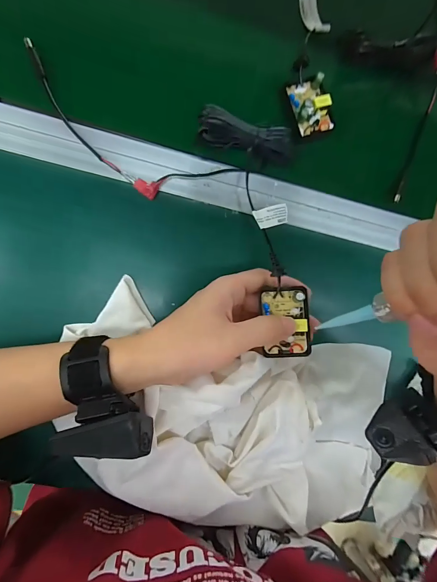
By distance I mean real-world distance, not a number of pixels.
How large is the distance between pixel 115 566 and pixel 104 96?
2.028ft

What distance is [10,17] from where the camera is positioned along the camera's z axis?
40.8 cm

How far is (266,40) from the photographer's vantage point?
0.538 metres

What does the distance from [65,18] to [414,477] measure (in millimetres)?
732

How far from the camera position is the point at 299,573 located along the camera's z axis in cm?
24.3

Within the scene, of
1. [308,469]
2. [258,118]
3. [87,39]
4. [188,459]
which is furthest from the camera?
[258,118]

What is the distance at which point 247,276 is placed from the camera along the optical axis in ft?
0.826

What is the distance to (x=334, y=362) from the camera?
0.321m

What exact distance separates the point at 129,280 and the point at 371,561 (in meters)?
0.787

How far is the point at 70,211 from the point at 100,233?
0.082 meters

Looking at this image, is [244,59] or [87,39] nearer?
[87,39]

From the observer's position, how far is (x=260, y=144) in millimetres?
293

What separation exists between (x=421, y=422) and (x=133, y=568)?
8.85 inches

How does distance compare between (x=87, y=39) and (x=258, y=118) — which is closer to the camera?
(x=87, y=39)

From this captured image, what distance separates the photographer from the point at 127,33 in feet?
1.609

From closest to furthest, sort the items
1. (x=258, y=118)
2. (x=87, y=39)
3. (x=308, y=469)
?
1. (x=308, y=469)
2. (x=87, y=39)
3. (x=258, y=118)

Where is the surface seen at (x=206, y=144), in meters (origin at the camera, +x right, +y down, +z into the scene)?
(-0.012, -0.141, 0.289)

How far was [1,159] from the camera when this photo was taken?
48.3 cm

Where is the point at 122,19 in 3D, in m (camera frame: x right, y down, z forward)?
(-0.154, -0.433, 0.479)

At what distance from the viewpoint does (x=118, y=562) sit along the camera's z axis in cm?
21.8

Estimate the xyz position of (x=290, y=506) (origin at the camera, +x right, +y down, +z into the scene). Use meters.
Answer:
(0.071, 0.212, 0.295)

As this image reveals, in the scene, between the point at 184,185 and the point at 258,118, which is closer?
the point at 184,185

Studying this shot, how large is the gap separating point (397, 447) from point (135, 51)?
64.5 centimetres
